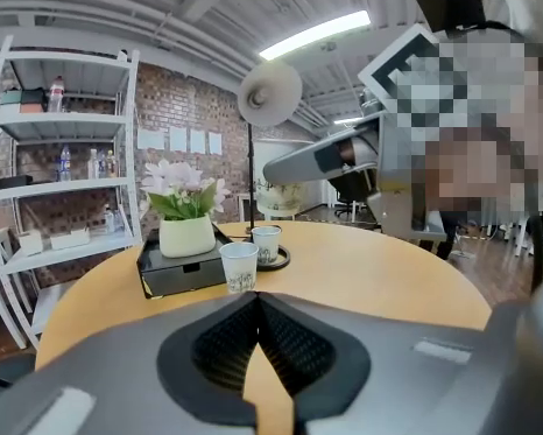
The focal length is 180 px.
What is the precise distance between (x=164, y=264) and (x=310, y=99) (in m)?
4.276

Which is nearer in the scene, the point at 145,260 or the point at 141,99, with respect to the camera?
the point at 145,260

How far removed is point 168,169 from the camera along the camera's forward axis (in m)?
0.288

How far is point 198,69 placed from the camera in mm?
1748

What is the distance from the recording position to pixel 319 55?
73.93 inches

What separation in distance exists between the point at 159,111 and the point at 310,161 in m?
2.119

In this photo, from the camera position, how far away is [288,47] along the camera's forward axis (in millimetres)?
1363

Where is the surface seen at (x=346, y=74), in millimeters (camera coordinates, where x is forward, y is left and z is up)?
(2106, -1185, 2136)

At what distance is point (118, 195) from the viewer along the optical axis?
4.214 feet

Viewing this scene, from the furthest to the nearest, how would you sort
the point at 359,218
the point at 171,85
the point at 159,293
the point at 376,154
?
the point at 359,218, the point at 171,85, the point at 159,293, the point at 376,154

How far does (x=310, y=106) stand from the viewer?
11.521 ft

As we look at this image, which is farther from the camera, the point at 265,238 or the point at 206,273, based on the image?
the point at 265,238

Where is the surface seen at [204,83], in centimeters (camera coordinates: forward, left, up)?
(186.3, 86.1, 178.1)

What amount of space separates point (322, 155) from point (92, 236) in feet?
5.282

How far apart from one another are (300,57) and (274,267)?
2903mm

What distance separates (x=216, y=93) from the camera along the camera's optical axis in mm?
2046

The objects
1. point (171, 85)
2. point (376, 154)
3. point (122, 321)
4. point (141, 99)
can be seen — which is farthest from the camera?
point (171, 85)

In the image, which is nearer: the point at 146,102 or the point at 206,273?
the point at 206,273

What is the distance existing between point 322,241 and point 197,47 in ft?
7.632

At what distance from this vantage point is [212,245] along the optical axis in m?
0.374

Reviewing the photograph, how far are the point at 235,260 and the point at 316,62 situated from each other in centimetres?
297.4

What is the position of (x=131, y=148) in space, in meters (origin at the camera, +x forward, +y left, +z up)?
(0.895, 0.913, 0.446)

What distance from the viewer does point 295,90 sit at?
0.330m
